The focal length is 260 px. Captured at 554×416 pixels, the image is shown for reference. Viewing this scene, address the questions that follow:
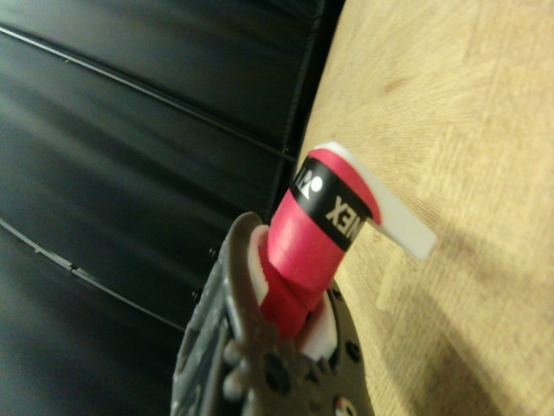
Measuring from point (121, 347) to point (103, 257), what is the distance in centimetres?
23.4

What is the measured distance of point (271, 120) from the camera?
727 mm

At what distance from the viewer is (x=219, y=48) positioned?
27.78 inches

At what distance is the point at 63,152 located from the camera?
0.711m

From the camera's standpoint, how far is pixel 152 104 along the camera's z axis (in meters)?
0.714

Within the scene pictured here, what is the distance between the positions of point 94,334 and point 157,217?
1.088 ft

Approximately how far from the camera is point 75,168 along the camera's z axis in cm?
71.0

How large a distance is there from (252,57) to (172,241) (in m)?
0.547

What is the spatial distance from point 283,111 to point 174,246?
0.481 metres

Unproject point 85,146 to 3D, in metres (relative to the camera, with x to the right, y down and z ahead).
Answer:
(-0.493, -0.105, 0.713)

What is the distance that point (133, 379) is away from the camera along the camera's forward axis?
2.165ft

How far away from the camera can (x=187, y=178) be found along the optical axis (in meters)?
0.724

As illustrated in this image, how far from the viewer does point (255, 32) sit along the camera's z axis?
2.308 feet

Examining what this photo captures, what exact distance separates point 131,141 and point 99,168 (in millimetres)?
111

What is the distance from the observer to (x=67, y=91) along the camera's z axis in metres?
0.712

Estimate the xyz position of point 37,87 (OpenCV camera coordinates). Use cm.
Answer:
(-63.2, -26.9, 71.4)

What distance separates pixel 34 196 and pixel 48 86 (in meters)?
0.305

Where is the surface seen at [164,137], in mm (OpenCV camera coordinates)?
(-276, -130, 719)
